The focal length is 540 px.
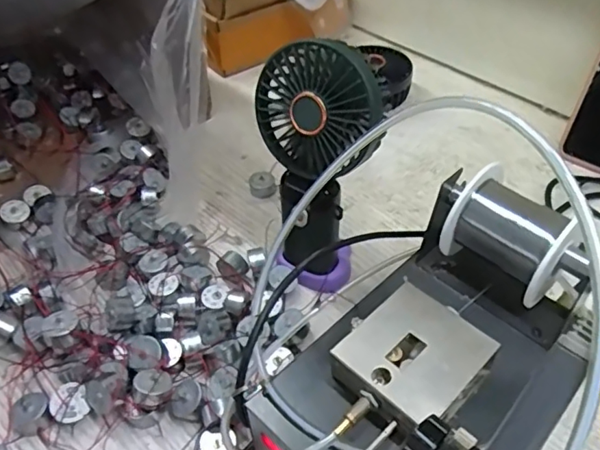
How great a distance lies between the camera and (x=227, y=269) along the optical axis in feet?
1.422

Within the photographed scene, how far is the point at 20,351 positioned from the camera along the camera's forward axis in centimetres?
39.1

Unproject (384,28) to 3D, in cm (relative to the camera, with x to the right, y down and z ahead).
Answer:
(10.9, -25.1, 68.9)

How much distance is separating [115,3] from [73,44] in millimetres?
96

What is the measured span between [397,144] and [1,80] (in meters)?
0.409

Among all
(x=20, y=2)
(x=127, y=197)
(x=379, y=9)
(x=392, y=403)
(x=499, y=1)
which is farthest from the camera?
(x=379, y=9)

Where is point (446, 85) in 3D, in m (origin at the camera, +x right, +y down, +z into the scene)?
(0.174, -0.165, 0.630)

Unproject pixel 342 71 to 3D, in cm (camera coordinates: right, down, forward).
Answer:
(2.7, -9.4, 33.2)

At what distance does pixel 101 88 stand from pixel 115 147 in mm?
87

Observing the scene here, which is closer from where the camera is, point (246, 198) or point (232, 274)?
point (232, 274)

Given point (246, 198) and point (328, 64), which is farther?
point (246, 198)

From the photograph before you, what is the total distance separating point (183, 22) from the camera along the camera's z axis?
1.444 feet

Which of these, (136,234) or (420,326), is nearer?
(420,326)

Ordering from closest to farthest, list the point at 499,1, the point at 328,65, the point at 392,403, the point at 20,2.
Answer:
the point at 392,403 → the point at 328,65 → the point at 20,2 → the point at 499,1

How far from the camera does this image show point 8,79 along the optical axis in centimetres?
57.6

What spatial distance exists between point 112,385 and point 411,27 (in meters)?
0.527

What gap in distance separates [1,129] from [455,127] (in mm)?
464

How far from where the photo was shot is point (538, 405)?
16.9 cm

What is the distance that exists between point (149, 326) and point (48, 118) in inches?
11.05

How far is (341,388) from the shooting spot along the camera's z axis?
29.6 cm

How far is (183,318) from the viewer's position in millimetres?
398

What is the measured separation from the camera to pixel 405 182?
20.83 inches

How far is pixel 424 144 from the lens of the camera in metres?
0.569
